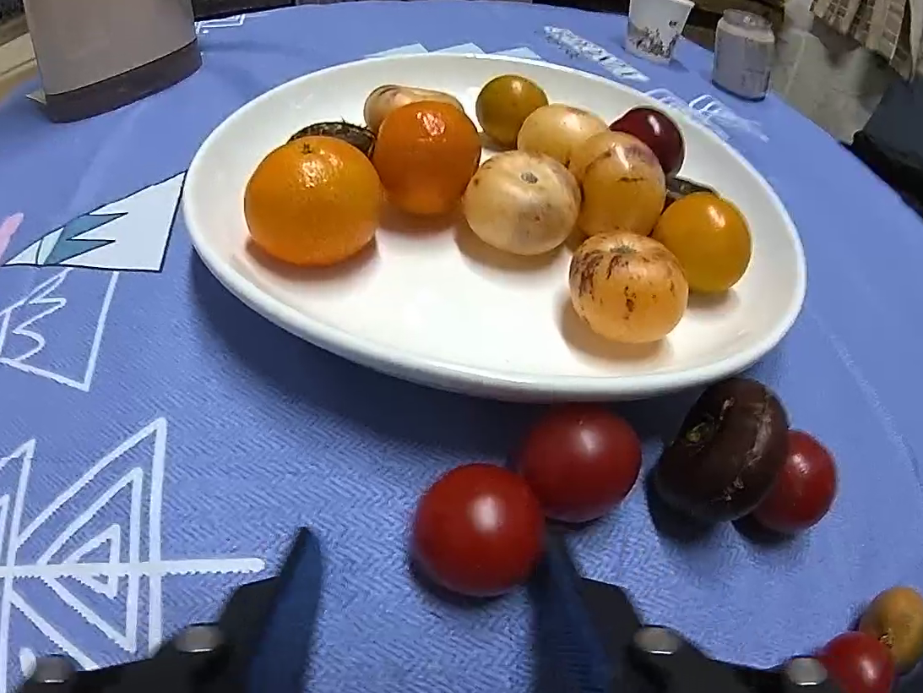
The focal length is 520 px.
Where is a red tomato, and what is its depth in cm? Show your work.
Location: (478, 532)
Opposite edges: (478, 464), (478, 596)
Size in pixels = 596 − 464 = 132 px
Real size ≈ 3.0 cm
Depth = focal length × real size / size in pixels = 520 × 3.0 / 132 = 11.8 cm
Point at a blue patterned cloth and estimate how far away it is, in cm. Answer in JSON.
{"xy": [51, 440], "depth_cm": 14.0}
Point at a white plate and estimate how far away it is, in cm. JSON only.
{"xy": [445, 311], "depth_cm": 17.1}
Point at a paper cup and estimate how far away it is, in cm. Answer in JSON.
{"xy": [656, 21], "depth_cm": 39.4}
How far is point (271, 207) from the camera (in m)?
0.15
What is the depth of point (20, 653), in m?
0.10
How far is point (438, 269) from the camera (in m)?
0.18
